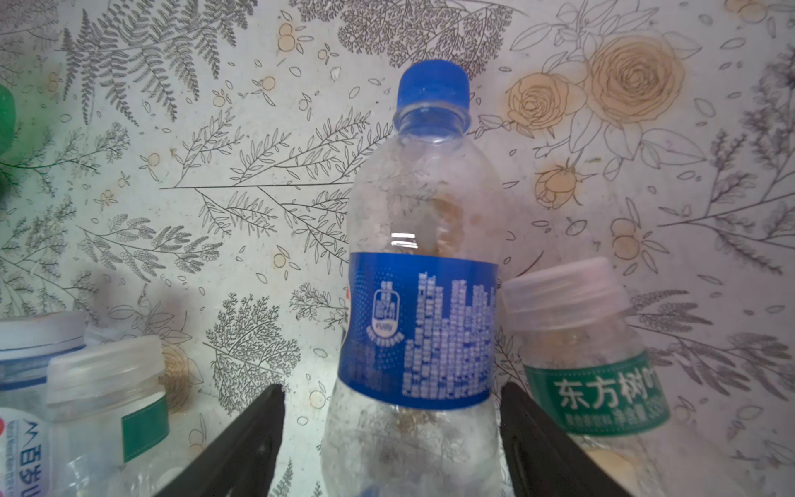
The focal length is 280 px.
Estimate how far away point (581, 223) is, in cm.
12.8
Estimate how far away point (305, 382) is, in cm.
14.9
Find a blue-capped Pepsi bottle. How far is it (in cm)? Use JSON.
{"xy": [410, 437], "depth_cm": 8.3}
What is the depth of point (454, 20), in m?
0.144
